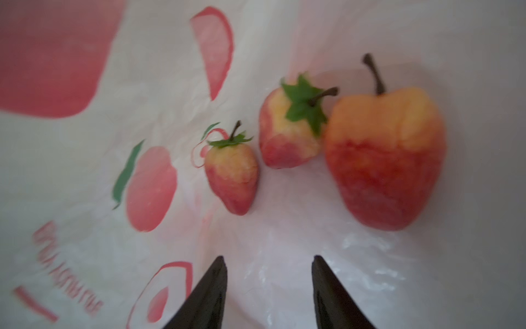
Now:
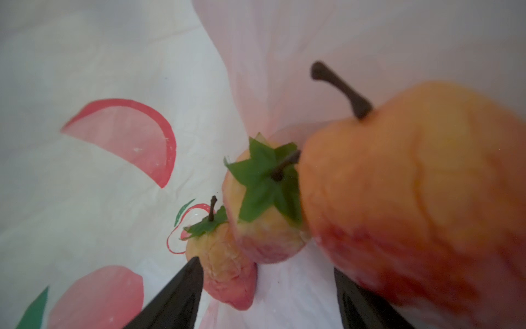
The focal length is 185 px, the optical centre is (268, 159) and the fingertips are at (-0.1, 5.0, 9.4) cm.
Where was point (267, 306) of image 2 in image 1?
[259, 213]
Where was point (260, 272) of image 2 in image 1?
[260, 190]
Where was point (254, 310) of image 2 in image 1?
[247, 217]
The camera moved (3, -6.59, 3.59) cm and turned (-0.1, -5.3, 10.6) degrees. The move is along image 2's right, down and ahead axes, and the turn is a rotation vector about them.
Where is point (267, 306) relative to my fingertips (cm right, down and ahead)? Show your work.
Same point in image 1: (259, 213)
Lens distortion: small
With the camera's turn undone = (259, 213) rotated by (0.1, 5.3, -10.6) degrees = (286, 212)
Shift in y = 212 - 306 = -94 px
Pixels from centre = 212 - 159 = 53 px
Depth = (focal length * move down - pixels from centre * move ahead) / shift = (185 * (-6.59) - 53 * 3.59) / (-94) = (-1219.15 - 190.27) / (-94) = -1409.42 / (-94) = 15.0 cm
Right of the camera ≈ -0.1 cm
Down from the camera ≈ 11.2 cm
Offset = (right, down, depth) - fingertips = (-0.1, 11.2, 15.0) - (-0.1, 5.0, 9.4) = (0.0, 6.2, 5.6) cm
Between the fingers? no
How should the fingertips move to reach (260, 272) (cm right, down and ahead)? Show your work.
Same point in image 1: (260, 190)
Lens distortion: small
With the camera's turn undone = (260, 190) rotated by (0.1, 5.3, -10.6) degrees = (283, 189)
Shift in y = 189 - 272 = -83 px
Pixels from centre = 189 - 159 = 30 px
Depth = (focal length * move down - pixels from centre * move ahead) / shift = (185 * (-6.59) - 30 * 3.59) / (-83) = (-1219.15 - 107.7) / (-83) = -1326.85 / (-83) = 16.0 cm
Right of the camera ≈ -0.7 cm
Down from the camera ≈ 9.2 cm
Offset = (right, down, depth) - fingertips = (-0.7, 9.2, 16.0) - (-0.1, 5.0, 9.4) = (-0.6, 4.2, 6.6) cm
Between the fingers? no
